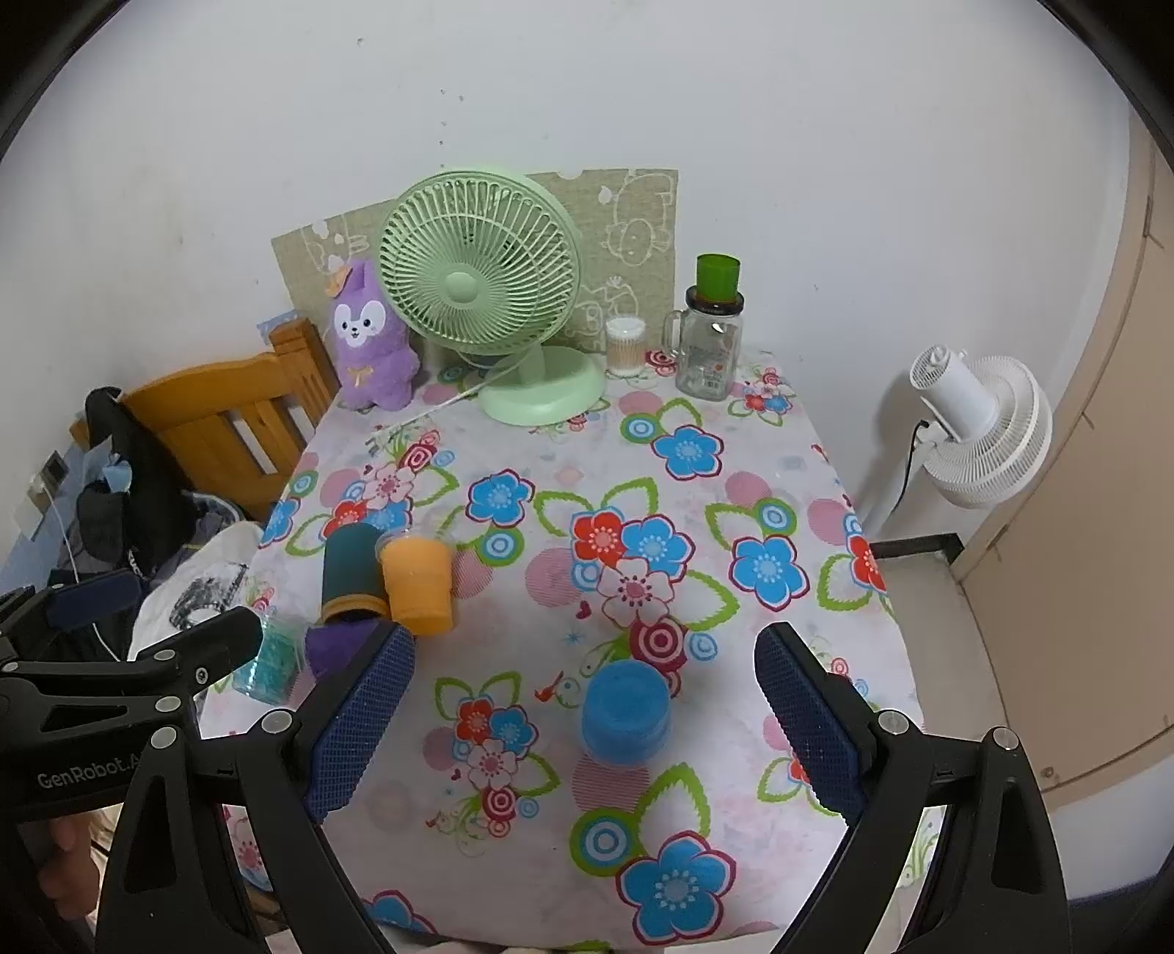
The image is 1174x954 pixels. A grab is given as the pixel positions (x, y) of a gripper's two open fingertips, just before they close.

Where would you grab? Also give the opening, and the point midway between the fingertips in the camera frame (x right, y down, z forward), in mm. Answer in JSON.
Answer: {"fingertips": [[571, 710], [683, 716]], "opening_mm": 77, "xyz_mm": [30, 144, 282]}

